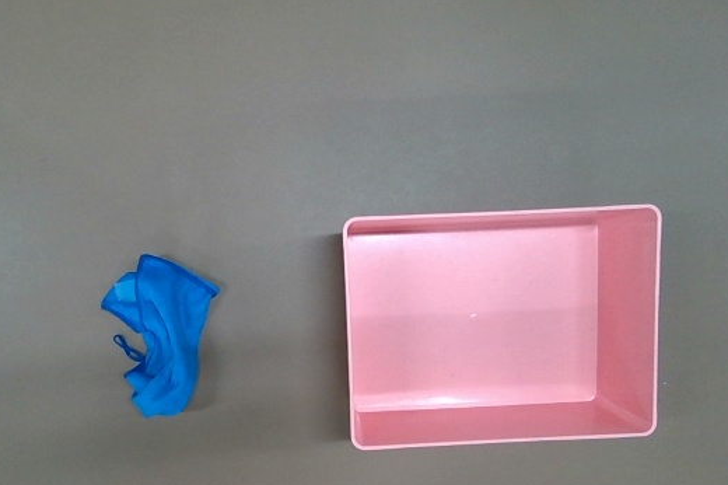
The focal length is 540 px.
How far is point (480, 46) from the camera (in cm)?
61.3
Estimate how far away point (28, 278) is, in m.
0.65
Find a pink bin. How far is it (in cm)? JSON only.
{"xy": [643, 327], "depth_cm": 57.3}
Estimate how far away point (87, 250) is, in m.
0.65
